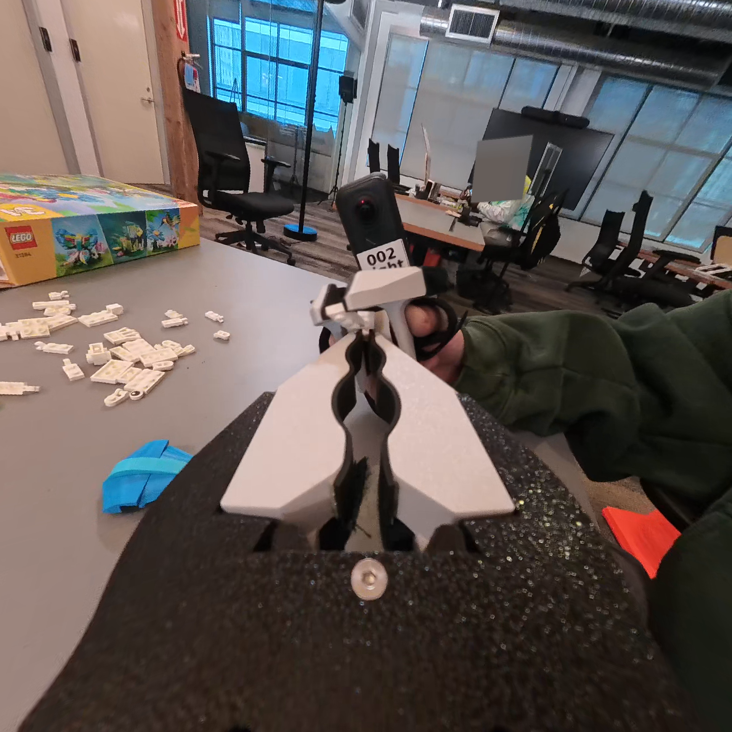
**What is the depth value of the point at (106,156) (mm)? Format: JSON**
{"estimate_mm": 3391}

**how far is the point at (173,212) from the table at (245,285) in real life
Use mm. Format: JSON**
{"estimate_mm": 160}

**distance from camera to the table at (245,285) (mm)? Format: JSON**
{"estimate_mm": 419}

